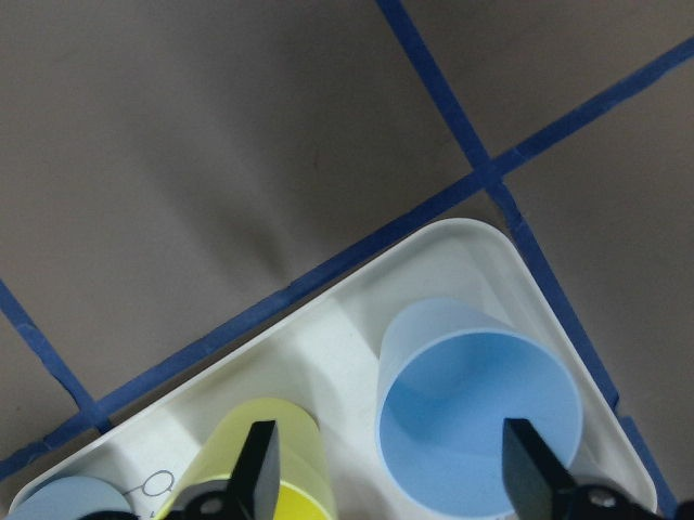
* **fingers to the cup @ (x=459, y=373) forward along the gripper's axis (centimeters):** 10.2
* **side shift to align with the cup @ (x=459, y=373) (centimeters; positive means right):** +4.4
